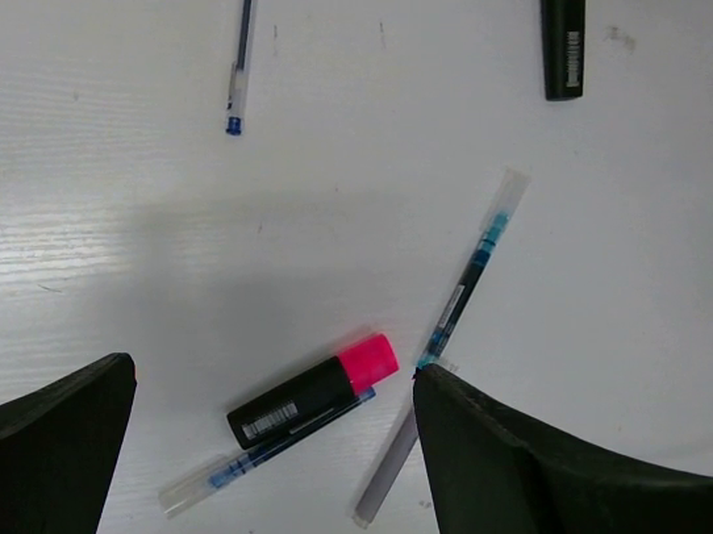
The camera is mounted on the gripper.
fingertips → the thin blue-grey pen near (266, 446)	16 centimeters.
forward gap from fingertips along the gripper's pointing direction to the pink-capped black highlighter near (312, 391)	7 centimeters.
the pink-capped black highlighter near (312, 391) left or right of hand	Right.
